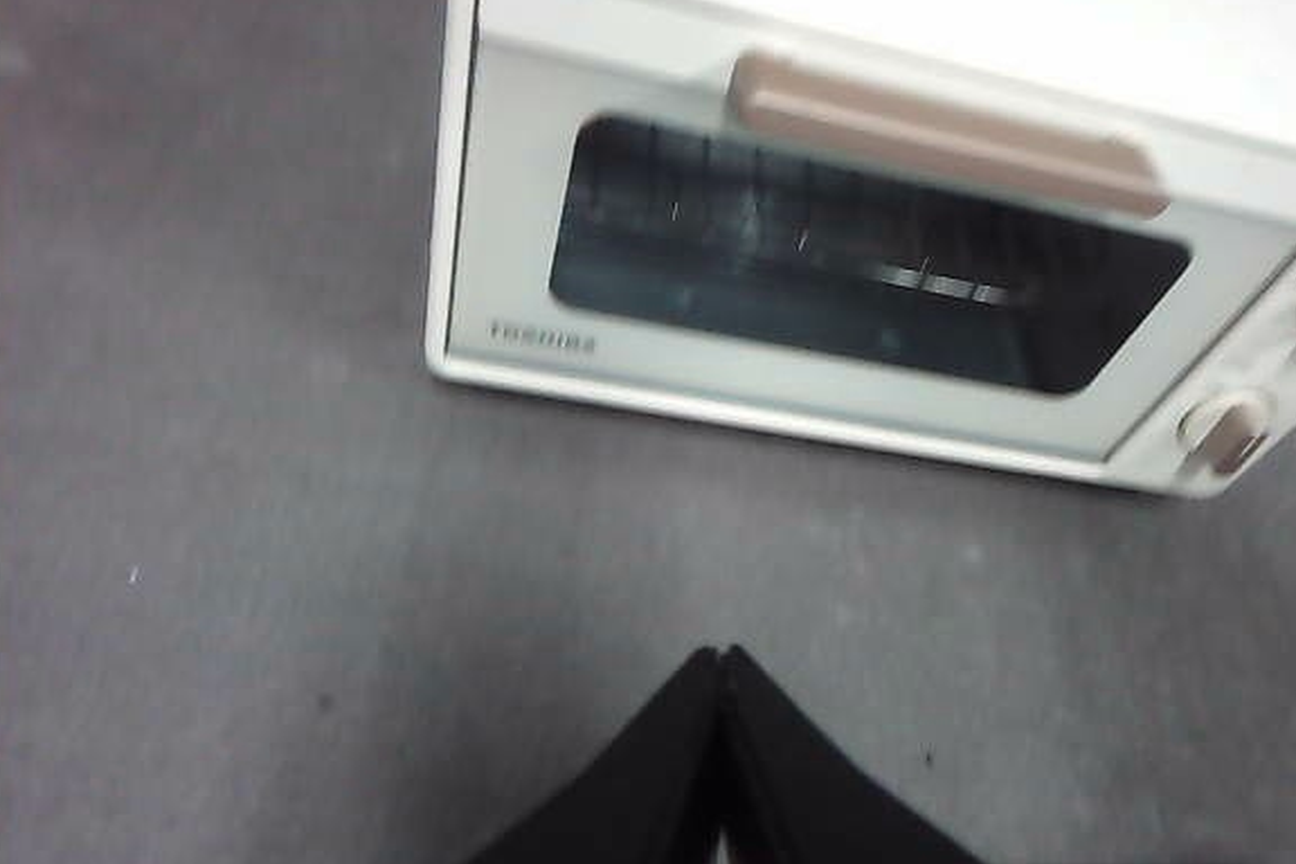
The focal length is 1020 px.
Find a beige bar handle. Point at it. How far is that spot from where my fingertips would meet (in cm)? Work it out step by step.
Where the fingertips would meet: pixel (727, 719), depth ≈ 12.3 cm
Beige bar handle: pixel (779, 100), depth ≈ 28.7 cm
Ahead = object depth - fingertip depth = 28.7 - 12.3 = 16.4 cm
Right of the fingertips ≈ 1.6 cm
Down from the fingertips ≈ -13.4 cm
Distance = √(ahead² + right² + down²) = √(16.4² + 1.6² + (-13.4)²) = 21.2 cm
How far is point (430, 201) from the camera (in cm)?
49.8
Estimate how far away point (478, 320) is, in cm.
39.2
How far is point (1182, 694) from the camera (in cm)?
44.0
